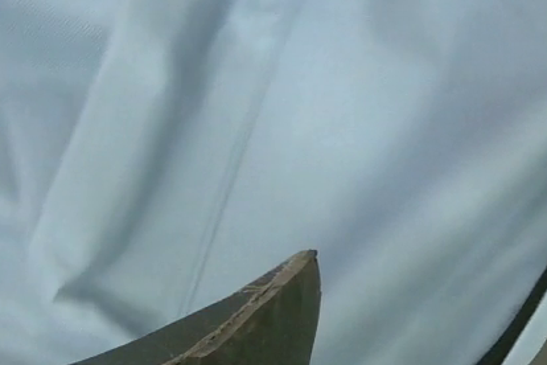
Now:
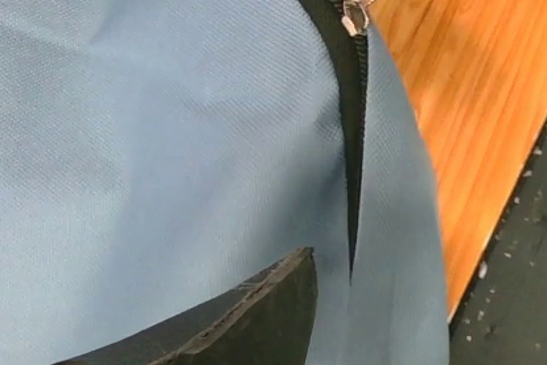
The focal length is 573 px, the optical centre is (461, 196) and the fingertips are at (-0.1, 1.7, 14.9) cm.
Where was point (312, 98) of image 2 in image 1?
out of view
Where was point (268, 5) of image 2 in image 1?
out of view
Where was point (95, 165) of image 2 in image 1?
[426, 41]
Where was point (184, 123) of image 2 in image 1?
[512, 38]
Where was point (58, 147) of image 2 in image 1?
[404, 23]
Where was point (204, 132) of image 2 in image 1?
[532, 47]
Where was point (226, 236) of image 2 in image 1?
[535, 129]
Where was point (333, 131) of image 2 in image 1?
out of view
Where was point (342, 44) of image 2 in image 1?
out of view
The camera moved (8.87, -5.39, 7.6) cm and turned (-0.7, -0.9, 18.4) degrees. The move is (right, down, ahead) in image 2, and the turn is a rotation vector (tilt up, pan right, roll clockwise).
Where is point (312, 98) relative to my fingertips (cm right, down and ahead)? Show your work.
Match in image 1: out of view, so can't triangulate
Estimated depth: about 15.5 cm
Right of the camera = (x - centre x) * depth / focal length = (312 - 461) * 15.5 / 573 = -4.0 cm
Down from the camera = (y - centre y) * depth / focal length = (98 - 196) * 15.5 / 573 = -2.7 cm
From the fingertips = (right, down, depth) - fingertips = (-4.0, -2.7, 15.5) - (-0.1, 1.7, 14.9) = (-3.9, -4.4, 0.6) cm
Between the fingers? no
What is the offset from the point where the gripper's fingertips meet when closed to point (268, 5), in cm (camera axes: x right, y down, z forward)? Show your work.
Match in image 1: out of view, so can't triangulate
Estimated depth: about 16.1 cm
Right of the camera = (x - centre x) * depth / focal length = (268 - 461) * 16.1 / 573 = -5.4 cm
Down from the camera = (y - centre y) * depth / focal length = (5 - 196) * 16.1 / 573 = -5.4 cm
From the fingertips = (right, down, depth) - fingertips = (-5.4, -5.4, 16.1) - (-0.1, 1.7, 14.9) = (-5.3, -7.1, 1.2) cm
Between the fingers? no
